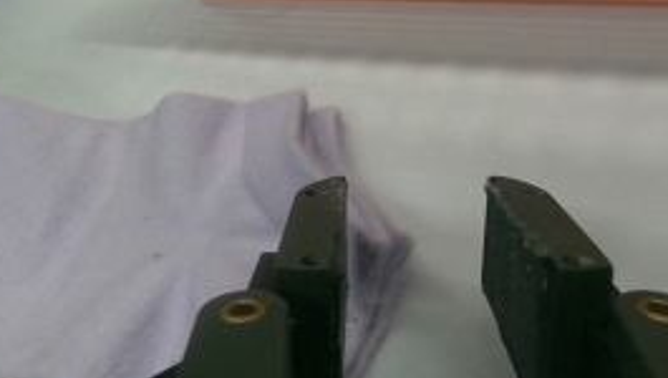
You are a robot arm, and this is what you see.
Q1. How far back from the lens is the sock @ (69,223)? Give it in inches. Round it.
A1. Roughly 6 in.

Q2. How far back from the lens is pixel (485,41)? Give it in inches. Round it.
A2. Roughly 7 in.

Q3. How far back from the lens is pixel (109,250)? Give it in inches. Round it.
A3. Roughly 6 in.

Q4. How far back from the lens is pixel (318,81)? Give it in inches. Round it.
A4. Roughly 7 in.

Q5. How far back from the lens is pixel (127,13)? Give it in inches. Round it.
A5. Roughly 9 in.

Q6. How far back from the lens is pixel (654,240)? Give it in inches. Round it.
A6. Roughly 4 in.

